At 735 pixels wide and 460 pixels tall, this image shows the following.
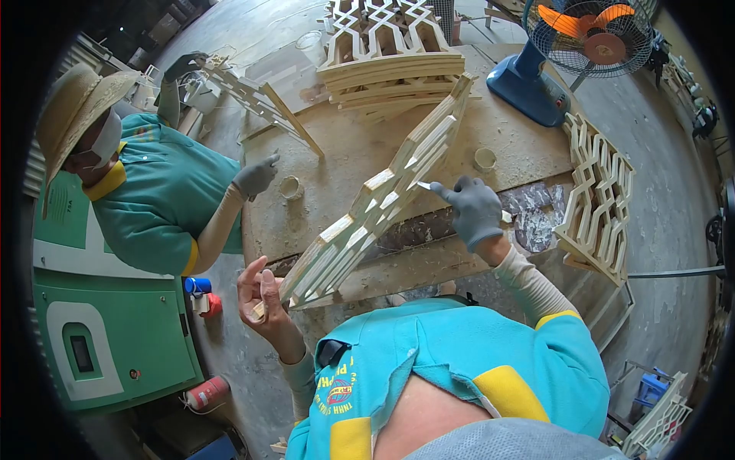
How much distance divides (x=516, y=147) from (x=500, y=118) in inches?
3.99

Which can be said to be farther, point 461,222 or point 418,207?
point 418,207

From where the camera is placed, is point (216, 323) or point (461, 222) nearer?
point (461, 222)

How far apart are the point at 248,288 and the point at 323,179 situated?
0.435m

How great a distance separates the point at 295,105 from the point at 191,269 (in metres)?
0.591

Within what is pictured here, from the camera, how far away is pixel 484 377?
15.4cm

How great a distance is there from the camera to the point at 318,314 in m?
1.426

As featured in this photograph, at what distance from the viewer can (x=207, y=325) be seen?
4.669 ft

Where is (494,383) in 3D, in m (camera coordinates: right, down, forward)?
(0.091, 0.121, 0.146)

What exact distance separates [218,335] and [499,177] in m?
2.121

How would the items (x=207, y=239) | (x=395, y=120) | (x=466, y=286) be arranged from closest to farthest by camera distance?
1. (x=207, y=239)
2. (x=395, y=120)
3. (x=466, y=286)

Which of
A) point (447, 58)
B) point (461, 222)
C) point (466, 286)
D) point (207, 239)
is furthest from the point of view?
point (466, 286)

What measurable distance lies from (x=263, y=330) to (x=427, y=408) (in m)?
0.208

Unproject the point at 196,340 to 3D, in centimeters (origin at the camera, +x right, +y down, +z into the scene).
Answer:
(-164.4, 94.9, 143.9)

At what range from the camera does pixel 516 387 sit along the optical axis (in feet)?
0.444

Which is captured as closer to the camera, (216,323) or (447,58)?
(447,58)

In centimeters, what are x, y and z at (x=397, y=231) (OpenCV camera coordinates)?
(3.7, -0.5, 58.3)

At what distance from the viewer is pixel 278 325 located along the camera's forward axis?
0.250 meters

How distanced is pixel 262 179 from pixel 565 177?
84.8 centimetres

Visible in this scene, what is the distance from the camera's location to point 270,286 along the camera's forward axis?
255mm

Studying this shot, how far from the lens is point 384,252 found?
0.576 m

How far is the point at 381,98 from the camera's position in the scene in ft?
1.721

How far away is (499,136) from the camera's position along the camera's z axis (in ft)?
1.873
